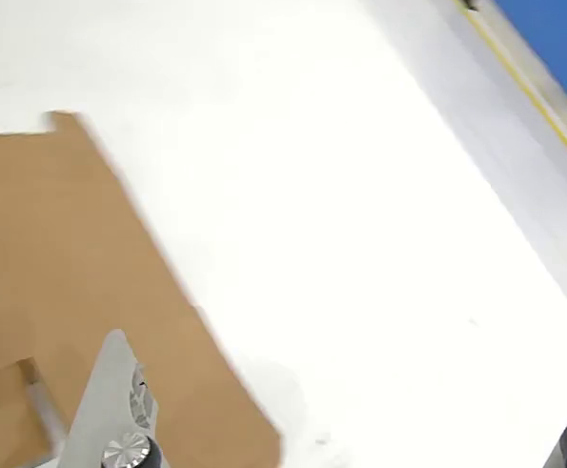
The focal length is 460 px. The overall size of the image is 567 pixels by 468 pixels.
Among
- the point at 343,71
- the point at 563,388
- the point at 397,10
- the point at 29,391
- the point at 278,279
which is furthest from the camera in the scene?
the point at 397,10

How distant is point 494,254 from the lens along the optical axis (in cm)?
39.4

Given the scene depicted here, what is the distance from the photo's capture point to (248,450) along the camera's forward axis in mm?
218

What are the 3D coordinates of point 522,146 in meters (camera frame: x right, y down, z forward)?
(1.099, -0.421, 2.145)

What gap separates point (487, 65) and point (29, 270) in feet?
8.888

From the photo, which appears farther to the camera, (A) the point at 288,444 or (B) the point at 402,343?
(B) the point at 402,343

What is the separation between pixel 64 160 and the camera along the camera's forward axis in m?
0.277

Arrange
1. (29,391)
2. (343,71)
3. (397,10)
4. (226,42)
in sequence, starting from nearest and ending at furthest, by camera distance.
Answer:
1. (29,391)
2. (226,42)
3. (343,71)
4. (397,10)

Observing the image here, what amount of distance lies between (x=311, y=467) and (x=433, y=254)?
19.7cm

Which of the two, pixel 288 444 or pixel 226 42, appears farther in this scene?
pixel 226 42

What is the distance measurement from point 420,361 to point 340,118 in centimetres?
21.7

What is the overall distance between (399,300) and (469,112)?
198.9cm

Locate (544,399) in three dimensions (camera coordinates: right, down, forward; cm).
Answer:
(19.4, 12.9, 31.5)

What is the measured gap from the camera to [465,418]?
0.907 ft

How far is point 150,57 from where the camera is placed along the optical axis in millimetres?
352

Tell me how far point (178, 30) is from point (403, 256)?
9.11 inches

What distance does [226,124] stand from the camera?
0.344 m

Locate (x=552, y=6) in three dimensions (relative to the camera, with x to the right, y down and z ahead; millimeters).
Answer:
(1464, -1295, 2561)

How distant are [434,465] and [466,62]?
2.493 meters

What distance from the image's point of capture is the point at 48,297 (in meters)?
0.229

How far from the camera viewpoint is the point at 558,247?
1784mm

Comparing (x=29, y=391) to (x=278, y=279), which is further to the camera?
(x=278, y=279)

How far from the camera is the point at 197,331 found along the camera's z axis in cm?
24.5
